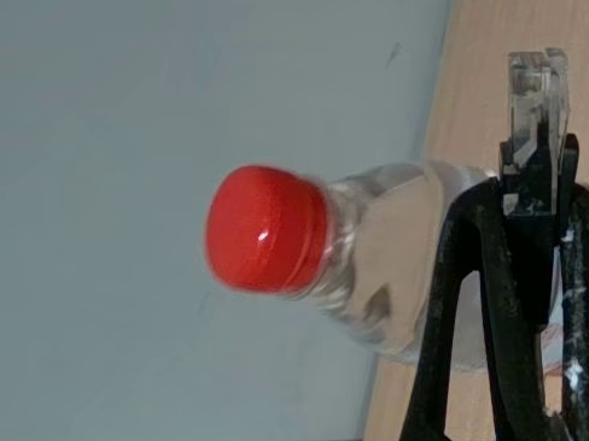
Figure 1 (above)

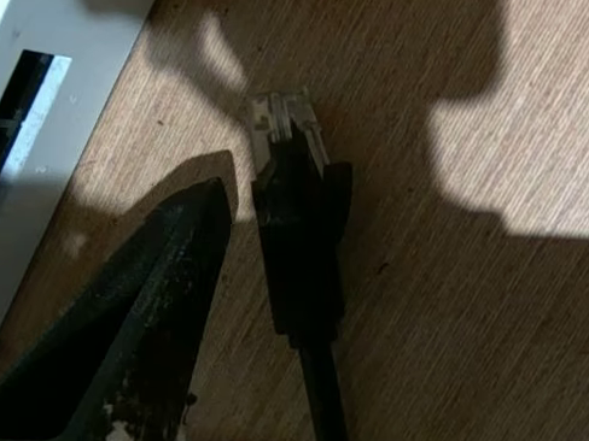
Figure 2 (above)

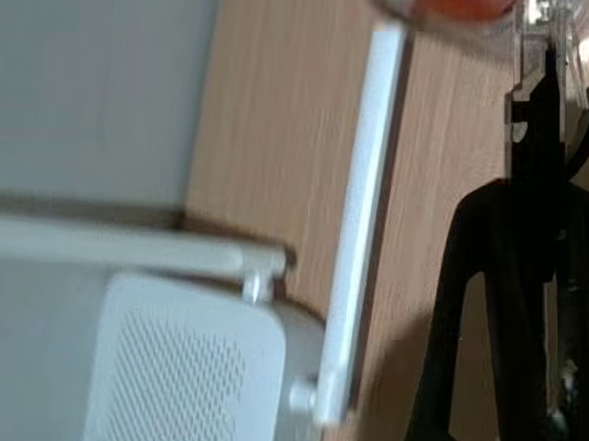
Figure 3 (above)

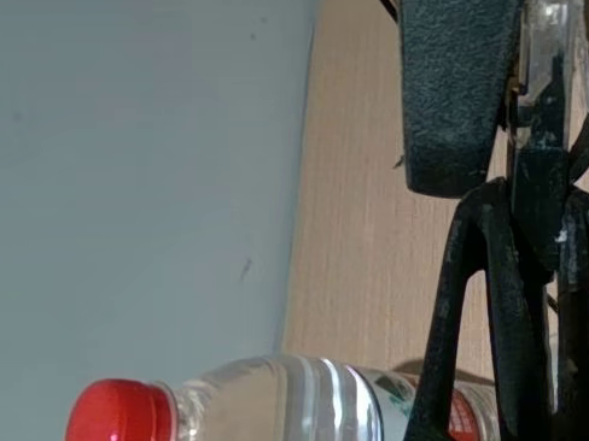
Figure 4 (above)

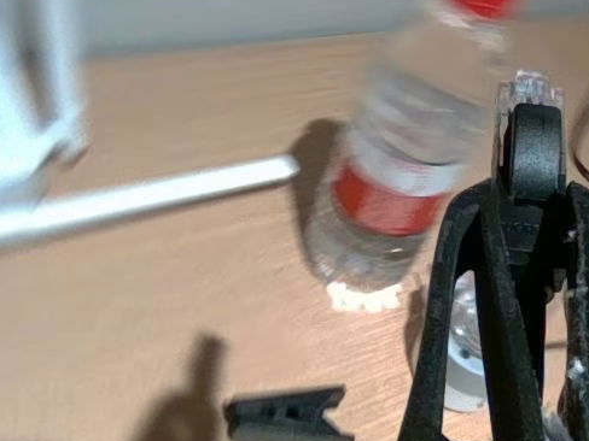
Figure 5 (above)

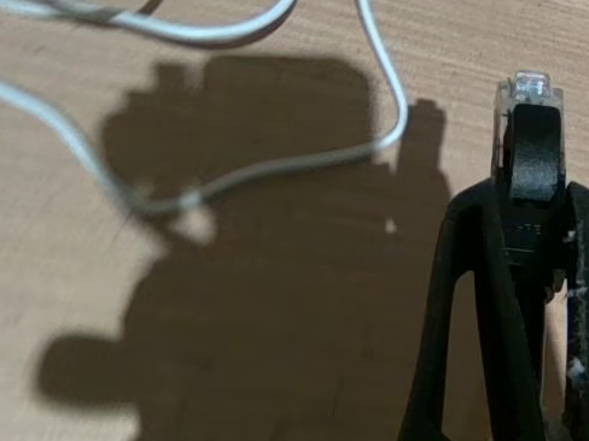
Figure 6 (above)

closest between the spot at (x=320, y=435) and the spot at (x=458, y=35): The spot at (x=320, y=435).
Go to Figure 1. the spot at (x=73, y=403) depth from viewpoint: 0.415m.
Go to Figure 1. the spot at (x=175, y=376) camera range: 0.439m.
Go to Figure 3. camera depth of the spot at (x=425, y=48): 0.350m.
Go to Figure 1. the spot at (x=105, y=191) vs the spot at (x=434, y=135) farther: The spot at (x=434, y=135).
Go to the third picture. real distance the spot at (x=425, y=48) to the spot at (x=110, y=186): 0.183m.
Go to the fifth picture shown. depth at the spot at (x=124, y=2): 0.525m.
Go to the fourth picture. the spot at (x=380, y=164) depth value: 0.524m.
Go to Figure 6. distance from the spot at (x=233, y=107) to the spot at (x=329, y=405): 0.094m.
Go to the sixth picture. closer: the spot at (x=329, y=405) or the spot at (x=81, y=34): The spot at (x=329, y=405).
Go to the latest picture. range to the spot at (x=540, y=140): 0.121m.
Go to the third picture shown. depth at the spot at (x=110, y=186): 0.436m.
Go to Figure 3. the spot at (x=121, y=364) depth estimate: 0.421m.
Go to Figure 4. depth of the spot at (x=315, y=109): 0.606m.
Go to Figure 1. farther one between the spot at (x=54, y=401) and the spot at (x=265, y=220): The spot at (x=54, y=401).
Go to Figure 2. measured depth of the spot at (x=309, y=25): 0.143m.
